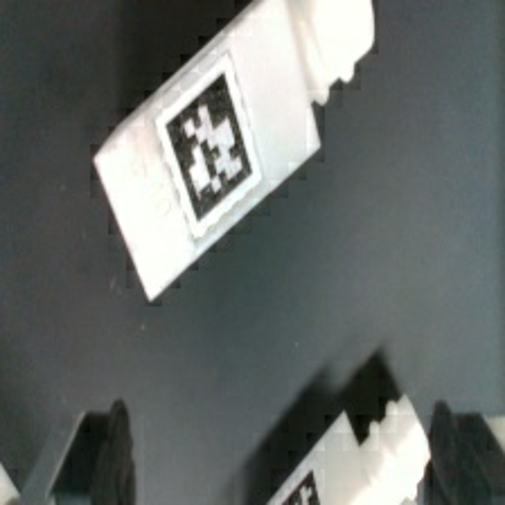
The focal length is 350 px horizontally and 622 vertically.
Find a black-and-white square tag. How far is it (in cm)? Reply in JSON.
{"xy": [206, 136], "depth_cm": 10.9}
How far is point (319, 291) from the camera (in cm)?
15.8
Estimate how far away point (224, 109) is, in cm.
10.9
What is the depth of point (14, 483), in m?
0.154
